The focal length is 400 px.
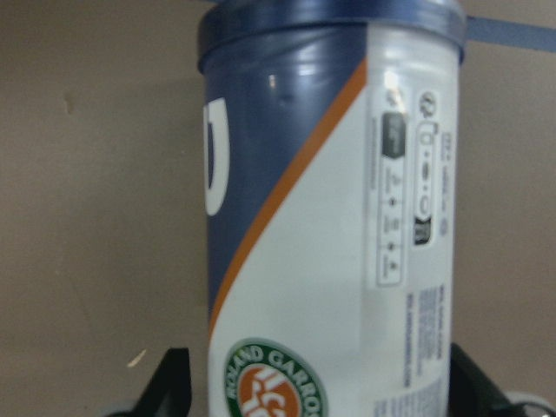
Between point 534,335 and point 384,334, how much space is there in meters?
0.129

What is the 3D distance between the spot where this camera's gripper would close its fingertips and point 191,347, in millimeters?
48

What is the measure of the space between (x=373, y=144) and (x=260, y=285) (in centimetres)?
4.1

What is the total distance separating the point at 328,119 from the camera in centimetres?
8.7

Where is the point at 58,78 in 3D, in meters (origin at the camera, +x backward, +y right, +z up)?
(-0.152, -0.083, 0.050)

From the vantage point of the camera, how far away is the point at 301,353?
93 millimetres

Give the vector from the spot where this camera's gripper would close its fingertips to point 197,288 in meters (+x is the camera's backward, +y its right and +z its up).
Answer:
(-0.003, -0.045, 0.026)

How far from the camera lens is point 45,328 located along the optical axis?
15.8 centimetres

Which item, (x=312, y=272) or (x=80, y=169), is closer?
(x=312, y=272)

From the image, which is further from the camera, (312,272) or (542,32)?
(542,32)

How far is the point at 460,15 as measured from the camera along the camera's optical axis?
0.157 metres

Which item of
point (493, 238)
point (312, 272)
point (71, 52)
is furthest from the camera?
point (493, 238)

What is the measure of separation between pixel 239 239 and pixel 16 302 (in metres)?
0.115

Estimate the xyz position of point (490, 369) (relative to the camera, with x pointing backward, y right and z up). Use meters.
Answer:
(-0.180, 0.095, -0.072)

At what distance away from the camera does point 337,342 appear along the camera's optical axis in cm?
9.2

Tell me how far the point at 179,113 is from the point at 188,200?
3.4 centimetres

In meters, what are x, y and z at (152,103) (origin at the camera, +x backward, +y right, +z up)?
(-0.156, -0.049, 0.041)

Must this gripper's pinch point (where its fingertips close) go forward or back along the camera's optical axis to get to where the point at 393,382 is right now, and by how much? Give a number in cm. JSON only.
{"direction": "back", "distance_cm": 6.4}

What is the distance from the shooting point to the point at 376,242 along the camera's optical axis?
0.299 ft

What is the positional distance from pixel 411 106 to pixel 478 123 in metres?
0.098

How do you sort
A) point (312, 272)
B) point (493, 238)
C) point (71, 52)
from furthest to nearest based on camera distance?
point (493, 238) → point (71, 52) → point (312, 272)

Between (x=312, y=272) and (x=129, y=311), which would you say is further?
(x=129, y=311)

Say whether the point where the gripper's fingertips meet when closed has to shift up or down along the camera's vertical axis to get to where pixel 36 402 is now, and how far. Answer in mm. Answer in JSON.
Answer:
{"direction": "down", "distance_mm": 19}

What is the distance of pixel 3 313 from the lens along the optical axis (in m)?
0.156

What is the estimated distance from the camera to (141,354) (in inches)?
6.42

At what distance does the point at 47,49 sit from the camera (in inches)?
5.95

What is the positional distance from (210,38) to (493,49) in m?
0.131
